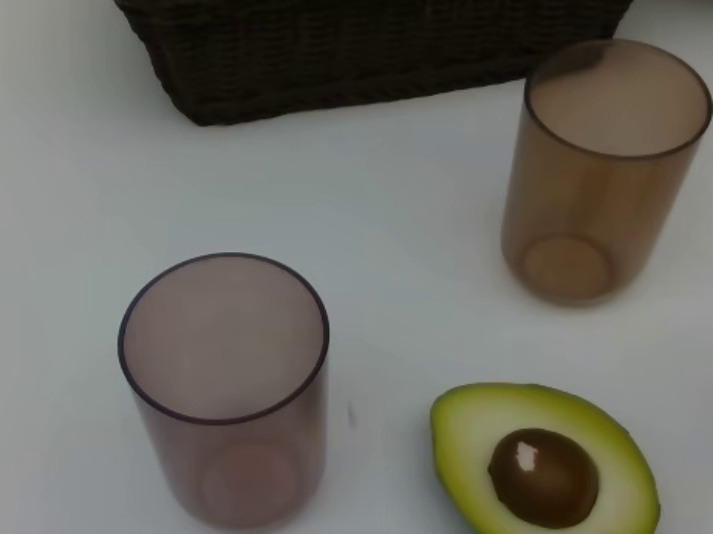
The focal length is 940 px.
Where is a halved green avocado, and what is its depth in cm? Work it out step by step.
Position in the image: (552, 482)
Edge pixels: (440, 477), (653, 477)
Span in pixels = 653 - 440 = 213 px
True span ≈ 7.6 cm
Distance = focal length · true span / span in pixels = 940 · 7.6 / 213 = 33.5 cm
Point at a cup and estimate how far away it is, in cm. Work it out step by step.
Position in the image: (223, 338)
Edge pixels: (224, 254), (224, 527)
Span in pixels = 527 - 254 = 273 px
True span ≈ 10.9 cm
Distance = focal length · true span / span in pixels = 940 · 10.9 / 273 = 37.5 cm
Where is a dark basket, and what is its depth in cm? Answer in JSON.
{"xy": [246, 44], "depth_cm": 46.9}
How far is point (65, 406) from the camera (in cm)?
42.3
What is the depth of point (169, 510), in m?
0.391
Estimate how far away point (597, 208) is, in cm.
37.4
